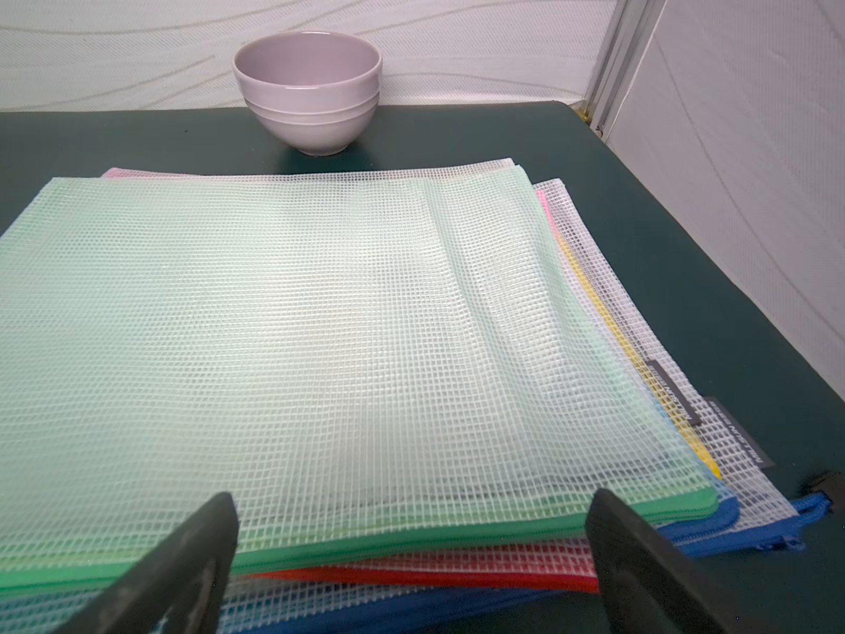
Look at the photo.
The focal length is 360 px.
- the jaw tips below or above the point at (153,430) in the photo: below
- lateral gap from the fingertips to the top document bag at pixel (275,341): 2.9 in to the left
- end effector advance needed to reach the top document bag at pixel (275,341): 4.2 in
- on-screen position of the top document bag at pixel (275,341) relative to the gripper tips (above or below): above
